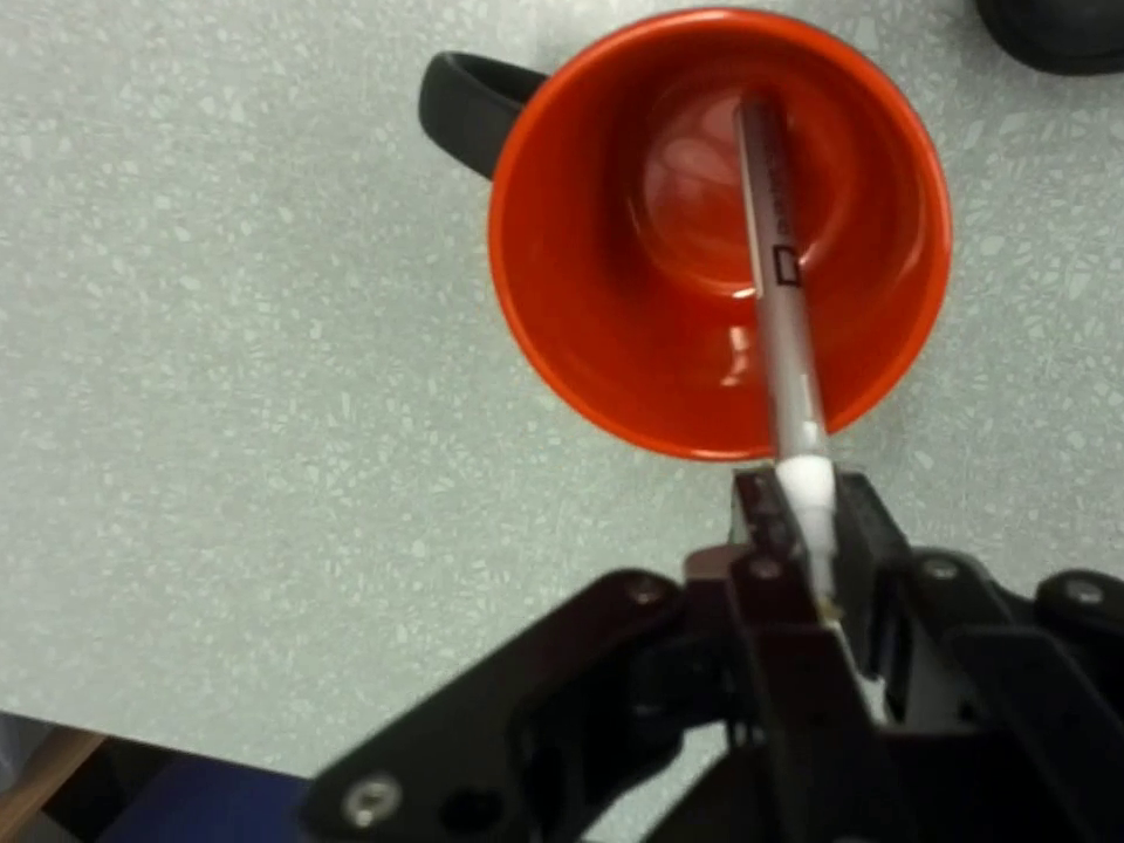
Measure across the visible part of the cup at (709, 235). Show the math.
Physical size ≈ 8.5 cm
Edge pixels: (491, 274), (946, 194)
Size in the image = √((946 - 491)² + (274 - 194)²) = 462 px
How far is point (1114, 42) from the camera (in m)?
0.168
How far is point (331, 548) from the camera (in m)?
0.330
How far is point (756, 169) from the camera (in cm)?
19.9
